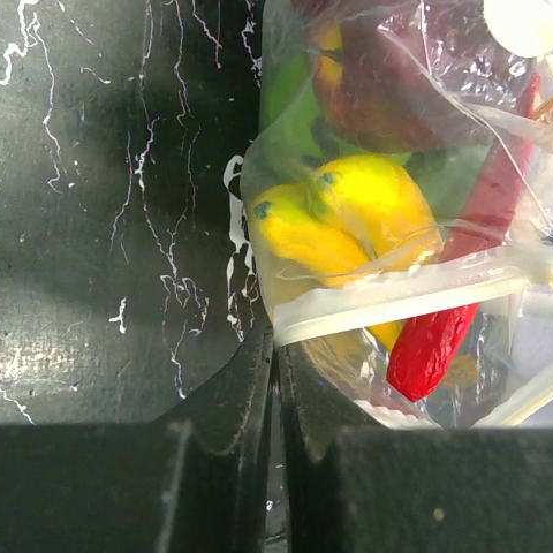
- the yellow banana @ (370, 202) span across: 2.7 cm
- range the yellow banana @ (370, 202) to the red chili @ (434, 331): 11.5 cm
- distant one of the red chili @ (434, 331), the bag @ (447, 189): the red chili
- est. length of the yellow banana @ (370, 202): 4.6 cm
